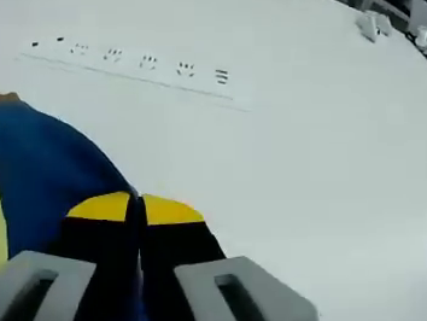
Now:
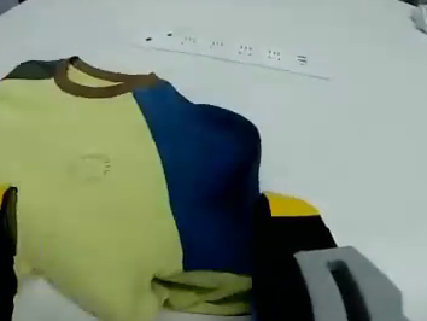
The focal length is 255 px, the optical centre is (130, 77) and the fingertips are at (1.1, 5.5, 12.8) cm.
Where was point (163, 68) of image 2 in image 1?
[38, 85]
